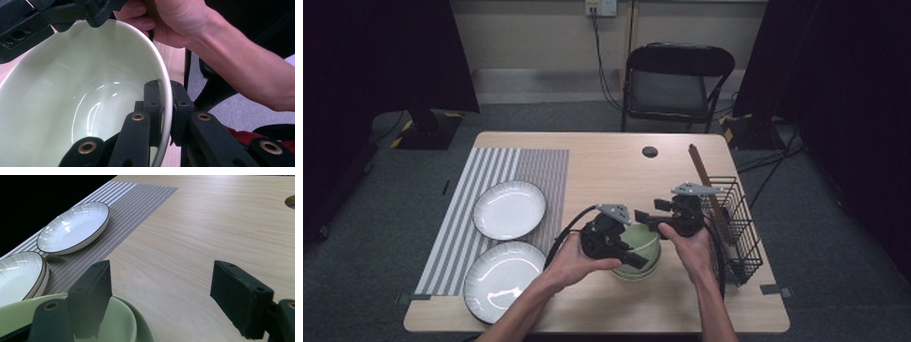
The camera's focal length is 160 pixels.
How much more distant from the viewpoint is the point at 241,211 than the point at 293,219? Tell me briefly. 0.045 m, approximately.
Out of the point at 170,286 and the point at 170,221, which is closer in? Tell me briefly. Going with the point at 170,286.
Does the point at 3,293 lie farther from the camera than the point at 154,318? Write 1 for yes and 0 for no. 1
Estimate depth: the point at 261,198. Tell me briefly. Around 0.308 m.
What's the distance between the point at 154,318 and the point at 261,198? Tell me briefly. About 0.298 m.
